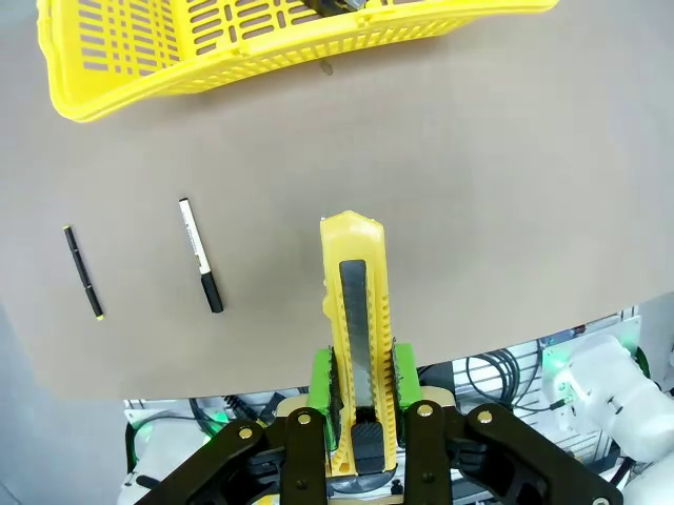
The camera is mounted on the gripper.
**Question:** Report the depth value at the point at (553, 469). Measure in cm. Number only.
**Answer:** 7.2

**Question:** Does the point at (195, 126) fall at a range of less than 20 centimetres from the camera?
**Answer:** No

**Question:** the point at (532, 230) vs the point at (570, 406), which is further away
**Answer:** point at (570, 406)

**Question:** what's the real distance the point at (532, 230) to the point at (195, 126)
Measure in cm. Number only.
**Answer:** 39.4

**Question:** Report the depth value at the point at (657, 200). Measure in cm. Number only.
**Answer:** 37.6

